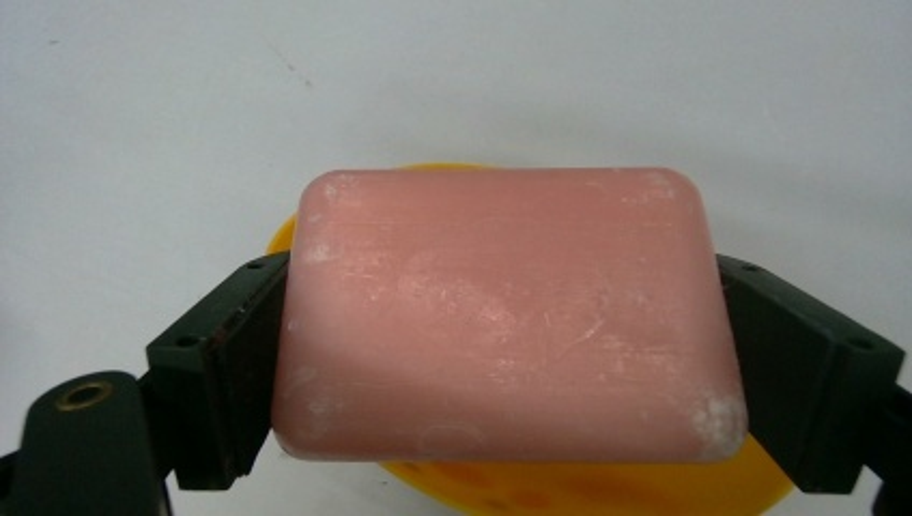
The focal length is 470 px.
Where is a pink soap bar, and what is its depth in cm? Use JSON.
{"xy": [508, 332], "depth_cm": 7.1}
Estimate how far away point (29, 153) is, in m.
0.234
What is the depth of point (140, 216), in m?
0.209
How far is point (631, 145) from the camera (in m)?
0.174
